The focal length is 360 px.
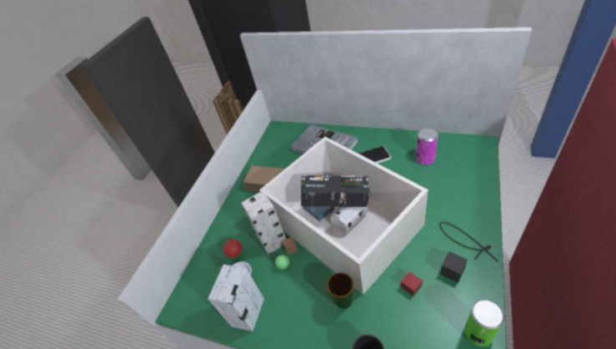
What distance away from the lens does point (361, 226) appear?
1.163 metres

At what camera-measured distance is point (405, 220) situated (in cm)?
99.0

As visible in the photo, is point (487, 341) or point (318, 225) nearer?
point (487, 341)

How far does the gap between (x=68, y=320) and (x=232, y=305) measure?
183.8 cm

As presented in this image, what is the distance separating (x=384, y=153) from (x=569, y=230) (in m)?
0.642

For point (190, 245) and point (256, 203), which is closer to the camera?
point (256, 203)

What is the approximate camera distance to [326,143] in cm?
123.8

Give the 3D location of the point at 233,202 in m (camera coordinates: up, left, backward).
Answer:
(-0.104, 0.275, -1.334)

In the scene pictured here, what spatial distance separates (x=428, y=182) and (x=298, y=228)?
1.629 feet

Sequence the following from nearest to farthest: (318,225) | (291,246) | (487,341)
1. (487,341)
2. (291,246)
3. (318,225)

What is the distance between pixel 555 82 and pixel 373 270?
180.7cm

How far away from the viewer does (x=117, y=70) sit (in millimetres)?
1787

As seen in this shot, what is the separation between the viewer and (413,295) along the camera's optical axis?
0.982 meters

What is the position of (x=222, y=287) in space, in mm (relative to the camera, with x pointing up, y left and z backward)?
(-282, 212, -896)

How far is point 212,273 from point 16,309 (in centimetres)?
194.1

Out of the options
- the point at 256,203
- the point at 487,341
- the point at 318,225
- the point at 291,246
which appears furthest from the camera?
the point at 318,225

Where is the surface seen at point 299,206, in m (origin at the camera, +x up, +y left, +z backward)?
(-0.113, 0.029, -1.263)

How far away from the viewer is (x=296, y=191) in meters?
1.243

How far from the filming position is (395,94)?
1.341m

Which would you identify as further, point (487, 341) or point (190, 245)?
point (190, 245)

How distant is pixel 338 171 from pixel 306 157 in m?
0.162

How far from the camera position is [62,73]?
2184 mm

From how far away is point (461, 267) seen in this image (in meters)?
0.964
